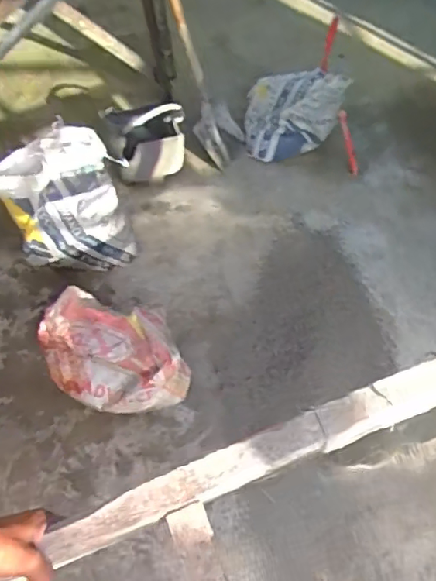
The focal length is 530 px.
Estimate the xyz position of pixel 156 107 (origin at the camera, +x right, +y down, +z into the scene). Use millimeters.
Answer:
(-209, -632, 1844)

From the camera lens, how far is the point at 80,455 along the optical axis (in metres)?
1.434

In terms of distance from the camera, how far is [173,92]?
7.309 ft

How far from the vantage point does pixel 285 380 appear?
5.100 feet

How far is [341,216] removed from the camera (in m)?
1.984

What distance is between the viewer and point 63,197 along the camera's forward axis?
62.15 inches

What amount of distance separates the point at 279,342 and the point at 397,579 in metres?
0.702

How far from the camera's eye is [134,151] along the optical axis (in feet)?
6.237

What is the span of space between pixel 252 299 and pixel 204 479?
117.3 cm

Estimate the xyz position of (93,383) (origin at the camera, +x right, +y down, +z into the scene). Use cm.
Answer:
(-31.1, 23.3, 135.1)

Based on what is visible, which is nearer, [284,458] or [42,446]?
[284,458]

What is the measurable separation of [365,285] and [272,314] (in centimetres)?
33.9

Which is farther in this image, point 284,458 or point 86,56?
point 86,56

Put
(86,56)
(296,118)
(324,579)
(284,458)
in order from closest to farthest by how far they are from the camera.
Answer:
1. (284,458)
2. (324,579)
3. (296,118)
4. (86,56)

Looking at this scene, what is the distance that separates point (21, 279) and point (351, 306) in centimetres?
108.2

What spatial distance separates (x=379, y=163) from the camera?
2.260 m

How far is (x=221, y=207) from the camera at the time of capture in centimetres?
200.8

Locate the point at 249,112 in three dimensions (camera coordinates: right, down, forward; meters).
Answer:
(0.130, -0.715, 2.131)

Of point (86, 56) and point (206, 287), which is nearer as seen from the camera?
point (206, 287)

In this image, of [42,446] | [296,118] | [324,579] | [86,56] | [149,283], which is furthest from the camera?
[86,56]

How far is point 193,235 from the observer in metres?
1.926

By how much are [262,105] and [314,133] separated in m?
0.230

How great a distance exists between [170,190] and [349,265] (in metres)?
0.737
